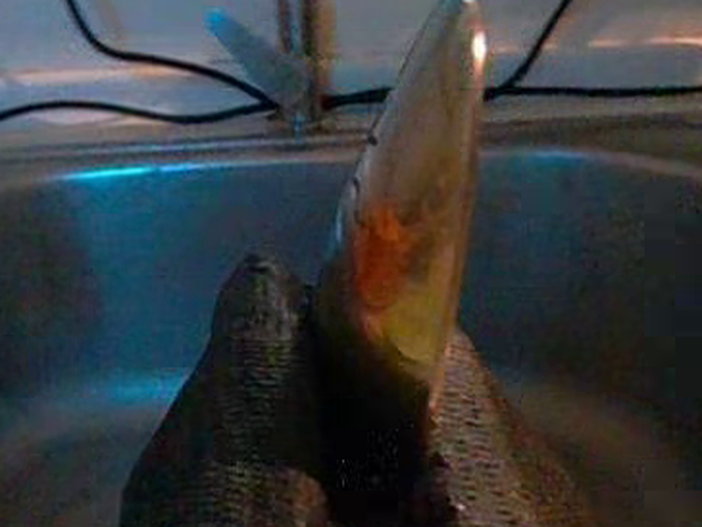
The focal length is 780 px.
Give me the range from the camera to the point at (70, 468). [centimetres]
43.0
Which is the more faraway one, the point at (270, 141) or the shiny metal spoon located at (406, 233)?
point at (270, 141)
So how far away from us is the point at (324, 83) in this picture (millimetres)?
492
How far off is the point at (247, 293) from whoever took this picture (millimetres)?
82
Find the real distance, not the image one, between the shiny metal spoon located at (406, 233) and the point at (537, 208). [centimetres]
38.2
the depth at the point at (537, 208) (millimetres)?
433
